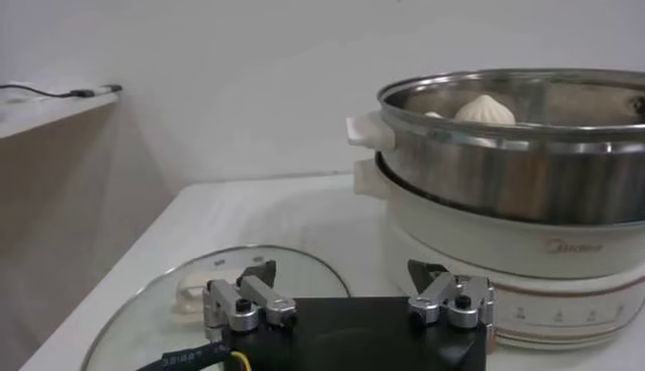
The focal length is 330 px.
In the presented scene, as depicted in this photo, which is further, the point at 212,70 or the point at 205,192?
the point at 205,192

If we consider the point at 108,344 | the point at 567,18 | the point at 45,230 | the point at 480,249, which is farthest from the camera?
the point at 45,230

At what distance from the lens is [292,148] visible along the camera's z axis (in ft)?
2.295

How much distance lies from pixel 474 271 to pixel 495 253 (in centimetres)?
2.9

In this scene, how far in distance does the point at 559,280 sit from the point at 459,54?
0.476m

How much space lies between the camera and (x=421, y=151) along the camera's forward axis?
284 millimetres

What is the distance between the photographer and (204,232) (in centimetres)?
54.9

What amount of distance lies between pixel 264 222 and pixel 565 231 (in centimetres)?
42.9

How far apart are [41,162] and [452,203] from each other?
84.4cm

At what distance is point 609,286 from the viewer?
0.880 ft

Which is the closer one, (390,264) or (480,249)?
(480,249)

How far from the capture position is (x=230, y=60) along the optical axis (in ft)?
2.048

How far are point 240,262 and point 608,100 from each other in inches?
19.58

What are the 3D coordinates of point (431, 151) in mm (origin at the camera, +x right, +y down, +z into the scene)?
(88, -31, 274)

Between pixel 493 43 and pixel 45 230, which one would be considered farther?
pixel 45 230

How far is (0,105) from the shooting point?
55.9 cm

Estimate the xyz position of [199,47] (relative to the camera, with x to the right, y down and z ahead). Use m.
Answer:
(-0.237, -0.263, 0.615)

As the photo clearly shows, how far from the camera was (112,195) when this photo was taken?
2.441ft

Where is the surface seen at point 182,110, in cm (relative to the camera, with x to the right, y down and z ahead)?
(-28.8, -15.8, 66.6)

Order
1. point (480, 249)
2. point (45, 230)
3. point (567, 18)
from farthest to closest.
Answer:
point (45, 230) → point (567, 18) → point (480, 249)

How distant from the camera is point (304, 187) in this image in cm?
67.4

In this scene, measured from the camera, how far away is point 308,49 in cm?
61.4

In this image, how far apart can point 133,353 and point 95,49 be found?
56.3cm
